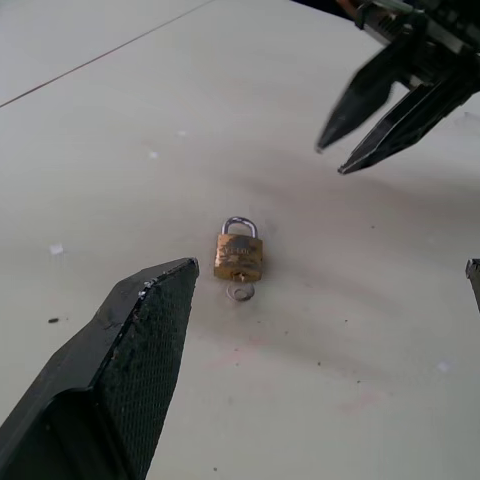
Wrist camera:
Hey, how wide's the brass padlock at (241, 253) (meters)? 0.023 meters
